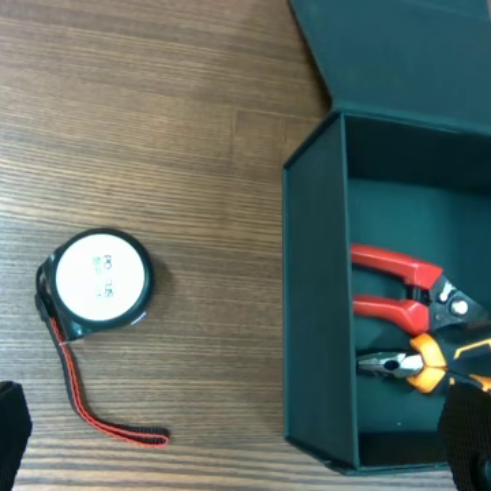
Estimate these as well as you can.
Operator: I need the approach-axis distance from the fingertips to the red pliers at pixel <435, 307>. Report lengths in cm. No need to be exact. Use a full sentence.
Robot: To be level with the red pliers at pixel <435, 307>, the gripper must still advance 18 cm.
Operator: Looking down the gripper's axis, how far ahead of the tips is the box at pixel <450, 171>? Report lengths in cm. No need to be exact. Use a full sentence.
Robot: The along-axis distance from the fingertips to the box at pixel <450, 171> works out to 23 cm.
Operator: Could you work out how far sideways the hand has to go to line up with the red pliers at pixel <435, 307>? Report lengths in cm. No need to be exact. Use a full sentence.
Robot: The left/right displacement of the red pliers at pixel <435, 307> relative to the tool tip is 13 cm to the right.
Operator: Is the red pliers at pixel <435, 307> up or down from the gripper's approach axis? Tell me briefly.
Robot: It's down.
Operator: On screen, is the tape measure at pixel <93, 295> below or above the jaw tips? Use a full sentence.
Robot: The tape measure at pixel <93, 295> appears above the jaw tips in the image.
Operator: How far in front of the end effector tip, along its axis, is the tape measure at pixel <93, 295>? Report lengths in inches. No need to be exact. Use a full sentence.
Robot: Counting only the direction the gripper points, the tape measure at pixel <93, 295> is ahead of the jaw tips by 5 in.
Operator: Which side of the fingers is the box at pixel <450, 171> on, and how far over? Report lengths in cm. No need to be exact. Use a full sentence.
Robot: The side offset from the fingertips to the box at pixel <450, 171> works out to 15 cm to the right.
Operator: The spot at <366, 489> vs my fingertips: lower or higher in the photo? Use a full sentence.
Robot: The spot at <366, 489> is lower in the photo.
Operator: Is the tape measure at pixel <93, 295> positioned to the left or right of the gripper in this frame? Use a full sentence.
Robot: Relative to the gripper, the tape measure at pixel <93, 295> is on the left.
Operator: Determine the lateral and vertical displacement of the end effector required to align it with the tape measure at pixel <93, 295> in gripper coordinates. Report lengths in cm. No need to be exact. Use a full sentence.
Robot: It's 7 cm to the left and 5 cm down in the gripper's frame.
